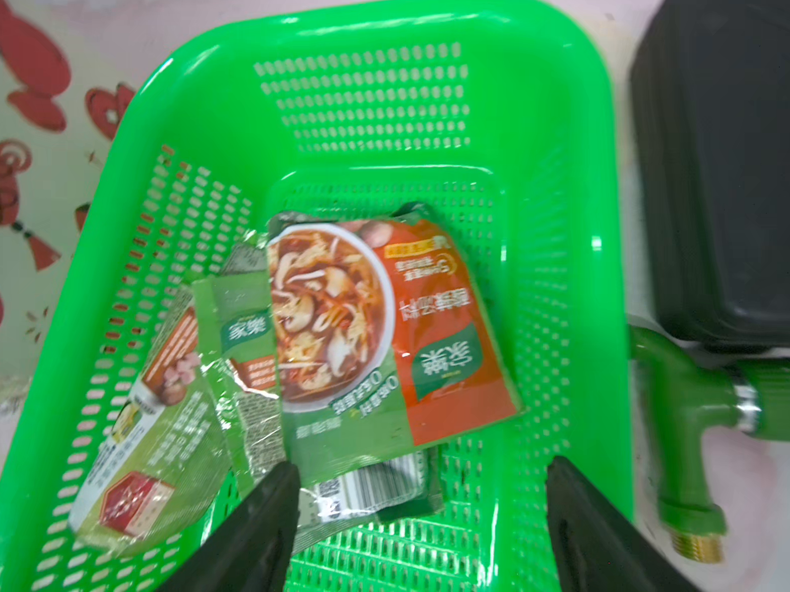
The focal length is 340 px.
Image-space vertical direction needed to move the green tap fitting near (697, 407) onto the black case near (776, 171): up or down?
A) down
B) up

B

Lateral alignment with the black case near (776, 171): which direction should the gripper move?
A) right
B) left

A

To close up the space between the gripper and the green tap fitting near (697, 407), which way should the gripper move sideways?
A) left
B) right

B

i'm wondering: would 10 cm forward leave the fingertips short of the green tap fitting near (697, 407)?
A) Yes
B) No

B

